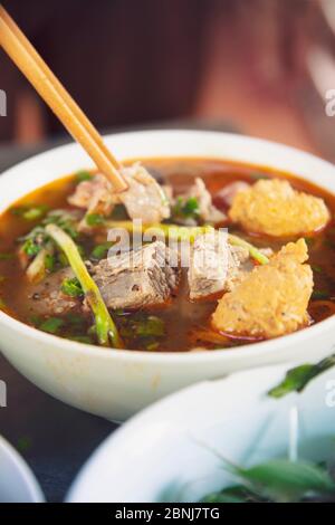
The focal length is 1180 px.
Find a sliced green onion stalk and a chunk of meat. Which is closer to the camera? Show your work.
Sliced green onion stalk: at (187, 235), depth ≈ 65.8 cm
Chunk of meat: at (269, 297), depth ≈ 57.9 cm
Depths: 57.9 < 65.8
Closer to the camera: chunk of meat
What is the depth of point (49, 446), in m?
0.597
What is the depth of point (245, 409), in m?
0.530
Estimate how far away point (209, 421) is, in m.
0.524
